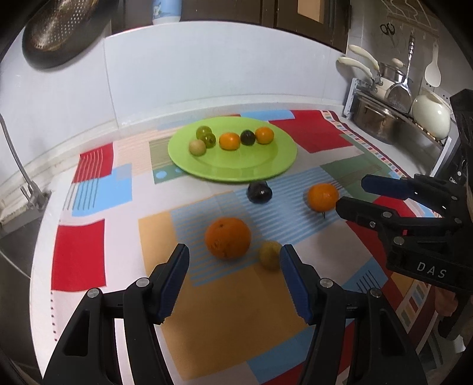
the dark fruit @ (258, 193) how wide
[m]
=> 0.030
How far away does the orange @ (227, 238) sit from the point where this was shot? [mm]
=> 152
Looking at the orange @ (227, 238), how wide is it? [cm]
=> 4.2
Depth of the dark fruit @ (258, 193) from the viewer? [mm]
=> 210
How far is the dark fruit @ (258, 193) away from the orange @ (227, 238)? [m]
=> 0.079
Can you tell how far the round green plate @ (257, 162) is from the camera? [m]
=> 0.279
